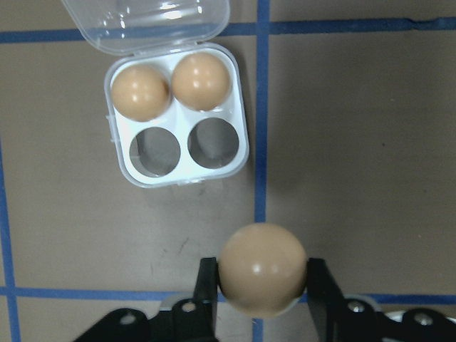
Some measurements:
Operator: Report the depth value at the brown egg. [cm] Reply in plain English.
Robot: I'd estimate 13.1 cm.
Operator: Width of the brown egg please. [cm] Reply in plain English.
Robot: Somewhere near 3.7 cm.
